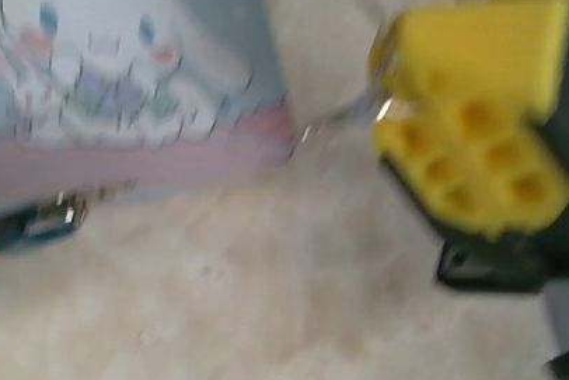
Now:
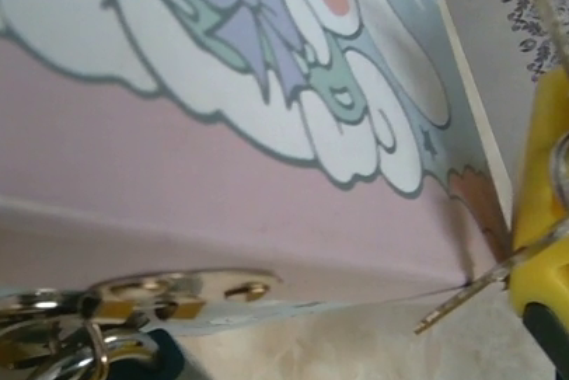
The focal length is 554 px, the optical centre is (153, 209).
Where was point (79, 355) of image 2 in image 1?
moved
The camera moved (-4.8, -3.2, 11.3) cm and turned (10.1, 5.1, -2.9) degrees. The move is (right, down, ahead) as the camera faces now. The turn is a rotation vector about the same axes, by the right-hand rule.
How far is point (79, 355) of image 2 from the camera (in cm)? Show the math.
In image 1: it moved, so can't triangulate
Depth ≈ 6.6 cm
